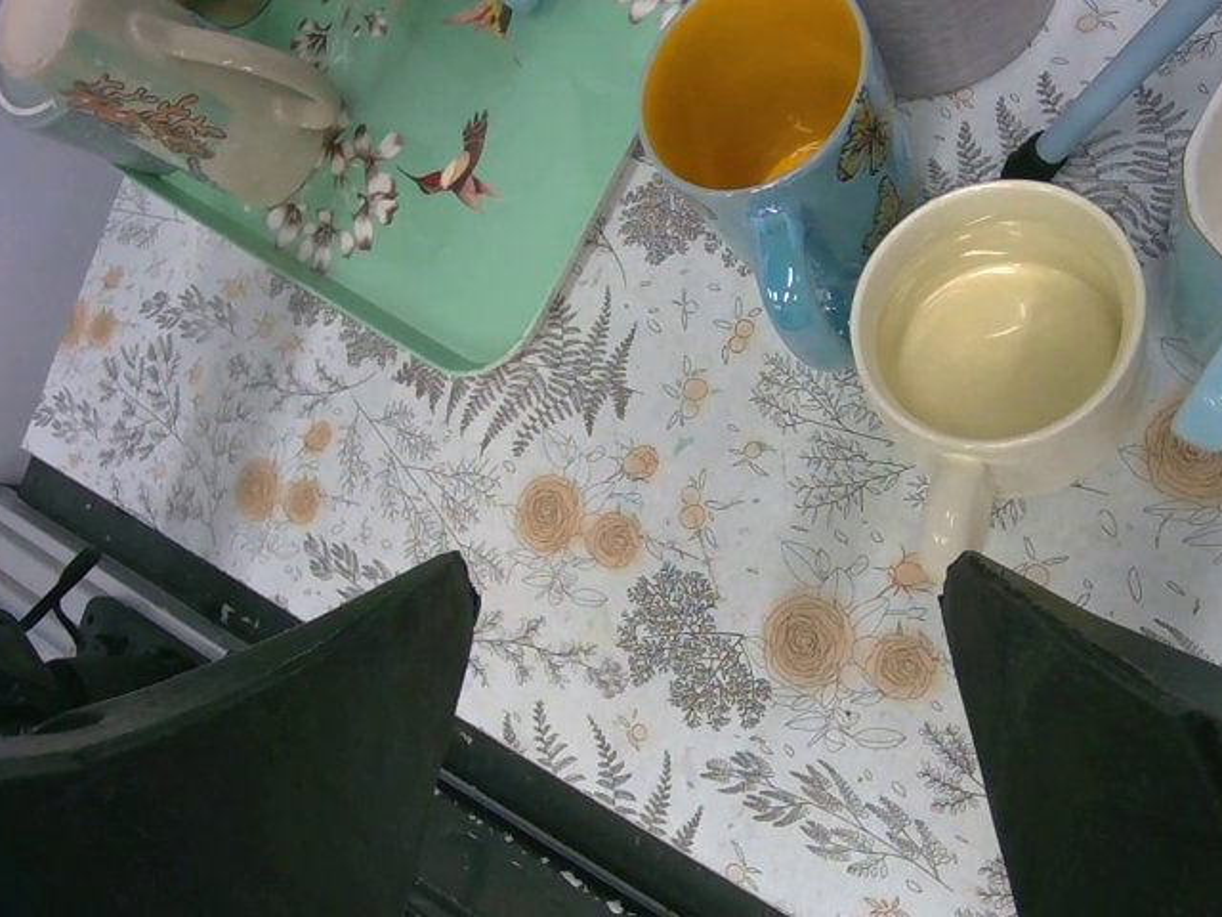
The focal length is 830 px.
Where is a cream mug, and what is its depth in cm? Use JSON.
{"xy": [997, 323], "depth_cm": 34.2}
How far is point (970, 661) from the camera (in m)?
0.133
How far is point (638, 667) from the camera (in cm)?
38.5
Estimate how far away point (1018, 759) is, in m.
0.112
